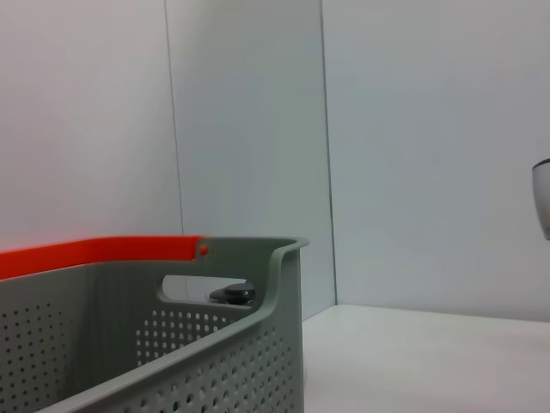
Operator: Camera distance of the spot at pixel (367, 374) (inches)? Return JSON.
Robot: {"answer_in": 24.6}
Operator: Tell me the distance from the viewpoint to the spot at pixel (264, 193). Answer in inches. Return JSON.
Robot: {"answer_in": 30.3}
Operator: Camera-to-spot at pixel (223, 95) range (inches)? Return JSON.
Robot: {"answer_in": 27.5}
